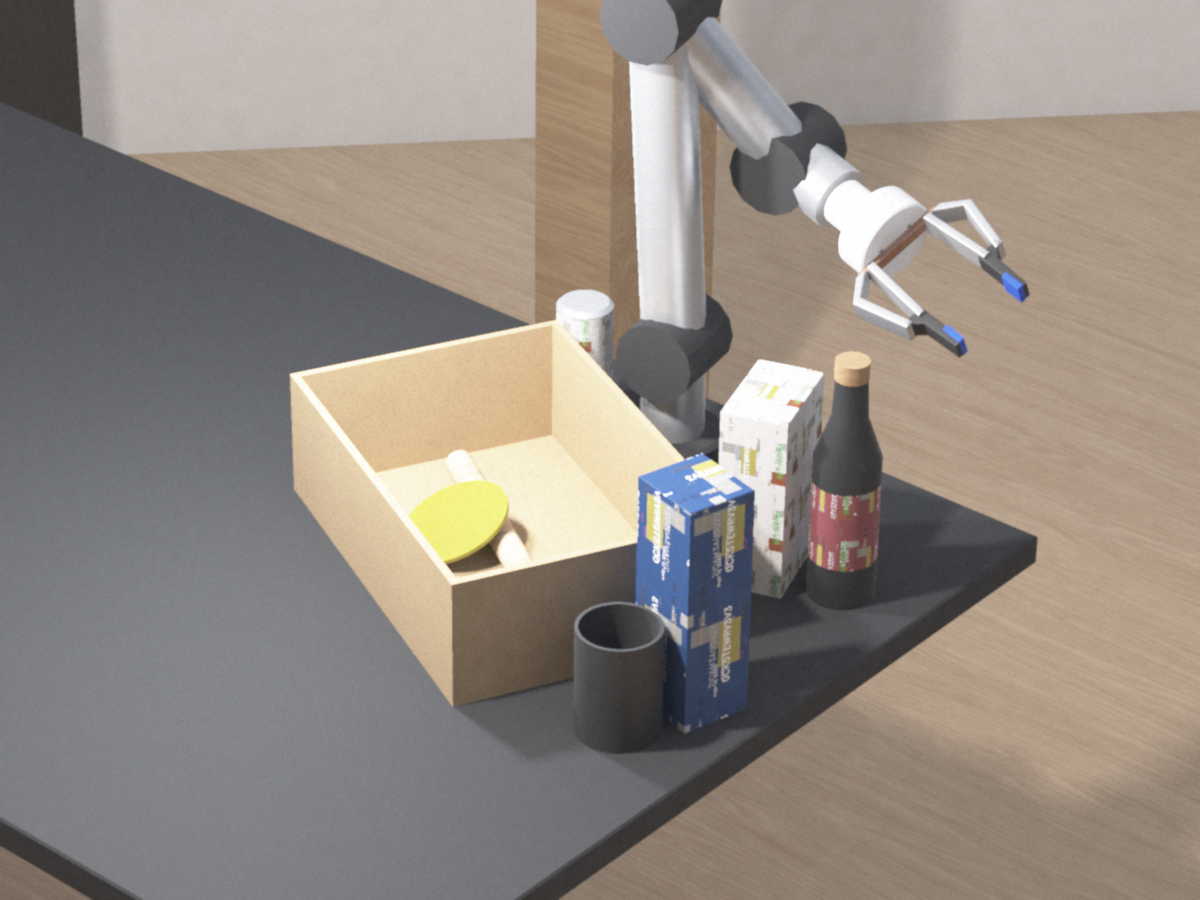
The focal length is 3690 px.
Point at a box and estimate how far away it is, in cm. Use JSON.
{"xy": [698, 585], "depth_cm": 296.0}
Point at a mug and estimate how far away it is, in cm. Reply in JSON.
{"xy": [618, 677], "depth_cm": 296.4}
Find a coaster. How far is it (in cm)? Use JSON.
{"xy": [461, 518], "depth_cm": 325.6}
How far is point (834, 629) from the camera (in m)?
3.17
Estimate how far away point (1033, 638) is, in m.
4.65
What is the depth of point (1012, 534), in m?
3.30
